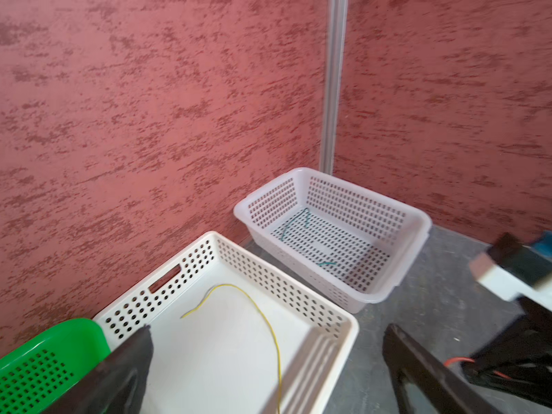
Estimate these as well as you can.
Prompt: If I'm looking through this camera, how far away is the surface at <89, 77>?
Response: 27.4 cm

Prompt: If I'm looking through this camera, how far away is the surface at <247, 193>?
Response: 57.3 cm

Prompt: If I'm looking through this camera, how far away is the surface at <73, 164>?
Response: 29.0 cm

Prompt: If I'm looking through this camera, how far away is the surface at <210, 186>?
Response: 47.7 cm

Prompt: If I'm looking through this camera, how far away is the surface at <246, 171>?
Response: 54.5 cm

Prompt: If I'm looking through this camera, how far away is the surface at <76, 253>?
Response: 32.9 cm

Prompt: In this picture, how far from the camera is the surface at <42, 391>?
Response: 33.0 cm

